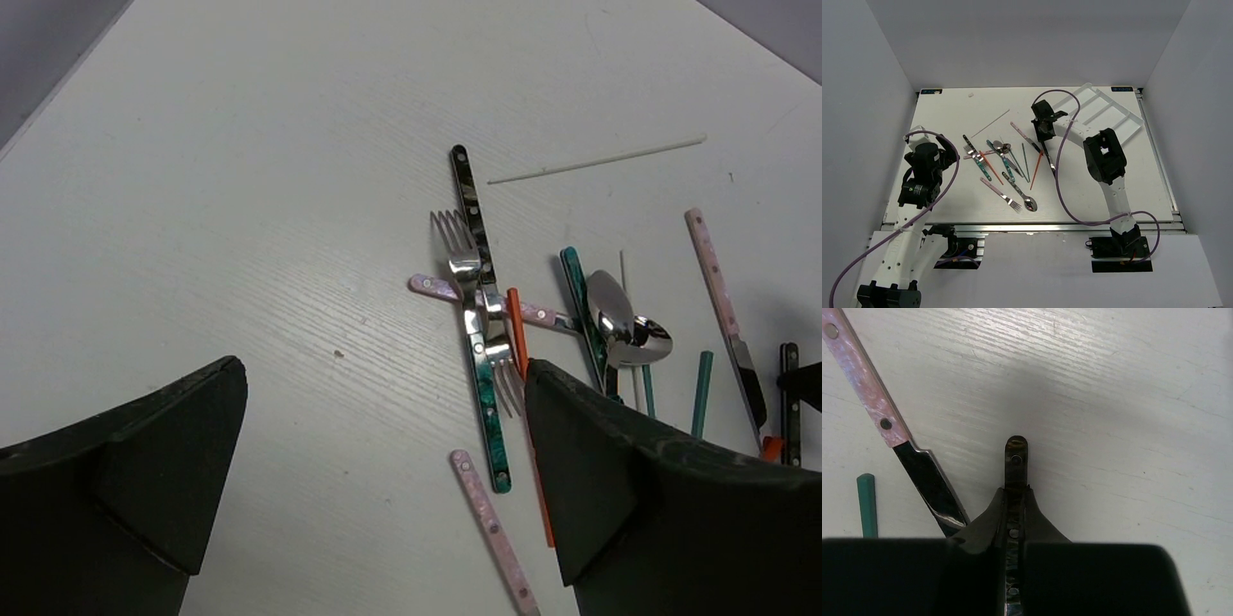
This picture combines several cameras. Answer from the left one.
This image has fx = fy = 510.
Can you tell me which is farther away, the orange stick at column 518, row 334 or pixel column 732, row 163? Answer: The farther one is pixel column 732, row 163.
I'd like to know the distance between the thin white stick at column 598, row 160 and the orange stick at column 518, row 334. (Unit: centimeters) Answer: Roughly 18.3 cm in a straight line.
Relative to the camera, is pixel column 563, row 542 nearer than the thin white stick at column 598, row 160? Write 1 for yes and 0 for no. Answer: 1
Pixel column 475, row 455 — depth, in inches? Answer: 14.0 in from the camera.
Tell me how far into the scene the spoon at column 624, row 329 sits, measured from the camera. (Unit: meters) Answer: It's roughly 0.381 m from the lens.
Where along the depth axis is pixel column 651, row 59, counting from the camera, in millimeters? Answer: Roughly 473 mm.
